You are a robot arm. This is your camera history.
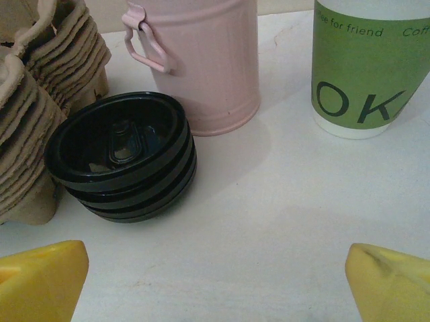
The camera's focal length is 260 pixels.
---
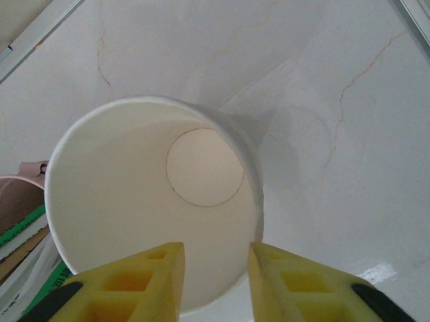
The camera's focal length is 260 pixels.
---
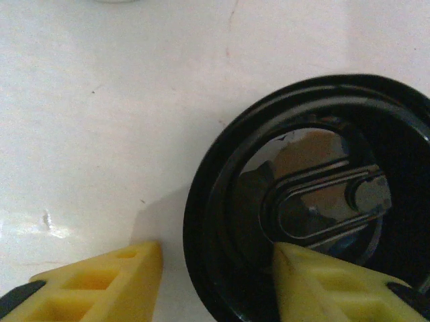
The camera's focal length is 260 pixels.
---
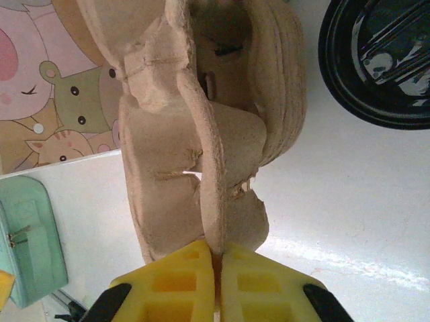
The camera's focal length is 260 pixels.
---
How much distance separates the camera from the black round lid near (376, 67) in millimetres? 143 millimetres
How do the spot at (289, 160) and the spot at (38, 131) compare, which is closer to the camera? the spot at (38, 131)
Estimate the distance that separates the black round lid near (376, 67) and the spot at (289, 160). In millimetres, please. 91 millimetres
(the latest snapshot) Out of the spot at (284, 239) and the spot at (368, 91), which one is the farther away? the spot at (284, 239)
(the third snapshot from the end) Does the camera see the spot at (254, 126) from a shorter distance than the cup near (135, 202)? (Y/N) N
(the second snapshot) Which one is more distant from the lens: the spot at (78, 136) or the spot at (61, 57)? the spot at (61, 57)
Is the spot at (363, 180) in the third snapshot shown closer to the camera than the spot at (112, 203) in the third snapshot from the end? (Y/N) Y
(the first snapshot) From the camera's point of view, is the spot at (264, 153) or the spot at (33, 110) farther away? the spot at (264, 153)
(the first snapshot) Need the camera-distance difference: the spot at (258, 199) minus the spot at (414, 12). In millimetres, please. 60 millimetres
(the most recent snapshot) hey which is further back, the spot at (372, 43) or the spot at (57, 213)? the spot at (57, 213)
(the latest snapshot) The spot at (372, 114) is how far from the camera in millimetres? 138 millimetres
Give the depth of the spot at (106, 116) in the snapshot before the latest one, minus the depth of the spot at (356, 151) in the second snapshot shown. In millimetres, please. -142 millimetres
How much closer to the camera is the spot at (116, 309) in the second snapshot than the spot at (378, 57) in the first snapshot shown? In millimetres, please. 91 millimetres
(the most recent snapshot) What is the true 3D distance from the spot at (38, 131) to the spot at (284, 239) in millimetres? 201 millimetres
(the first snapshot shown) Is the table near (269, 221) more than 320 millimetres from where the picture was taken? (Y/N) N
